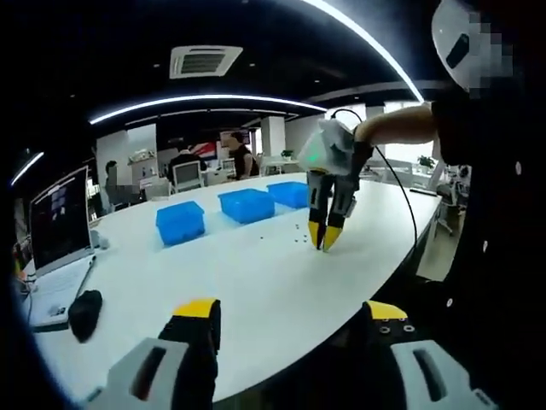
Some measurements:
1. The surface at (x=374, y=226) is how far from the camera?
387 mm
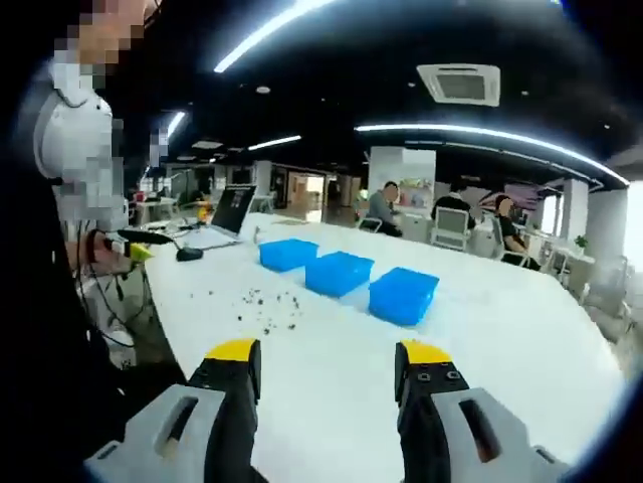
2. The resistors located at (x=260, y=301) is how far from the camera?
410 mm
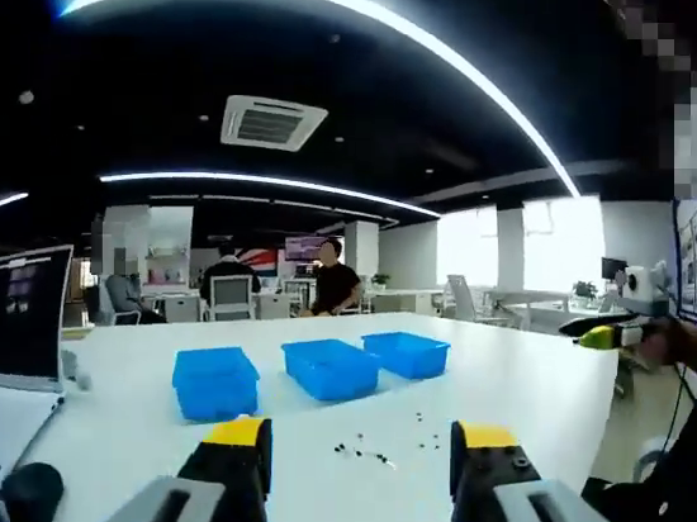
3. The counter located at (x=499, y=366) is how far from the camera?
483 mm
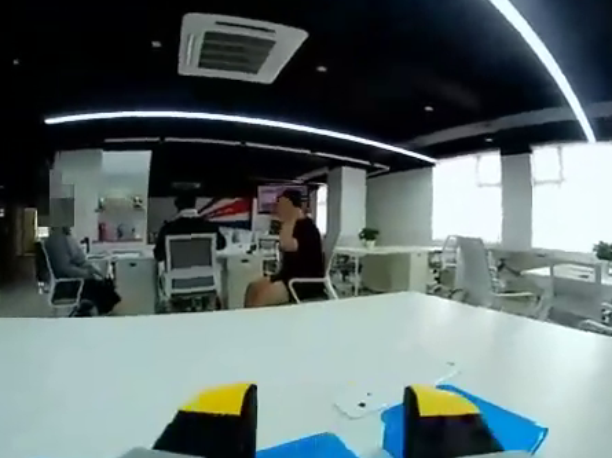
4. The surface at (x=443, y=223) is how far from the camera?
4776 mm
